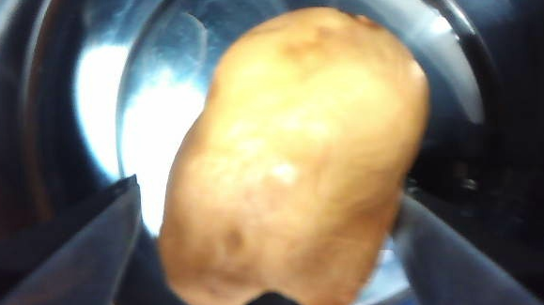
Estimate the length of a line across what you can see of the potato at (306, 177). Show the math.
Real size ≈ 5.4 cm
Edge pixels: (191, 129), (394, 214)
Apparent size = sqrt((394 - 191)^2 + (214 - 129)^2) = 220 px
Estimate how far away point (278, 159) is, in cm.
8.8
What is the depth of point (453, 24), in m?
0.147
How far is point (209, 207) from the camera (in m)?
0.090
